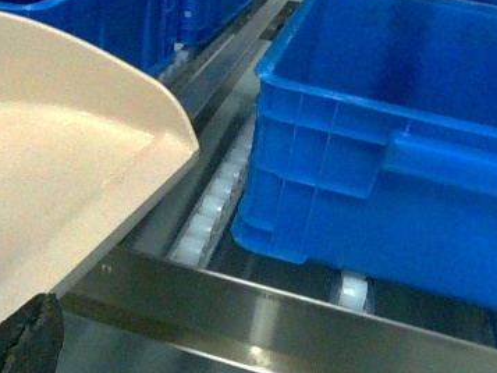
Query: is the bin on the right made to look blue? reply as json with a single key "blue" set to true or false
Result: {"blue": true}
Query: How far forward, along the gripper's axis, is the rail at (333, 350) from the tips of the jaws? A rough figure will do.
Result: 23 centimeters
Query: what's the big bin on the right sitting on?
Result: a metal rack with rollers
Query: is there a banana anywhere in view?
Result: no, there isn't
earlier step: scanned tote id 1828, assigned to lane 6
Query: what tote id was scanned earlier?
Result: 1828
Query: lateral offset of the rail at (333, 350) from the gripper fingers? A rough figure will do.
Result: right 6 centimeters
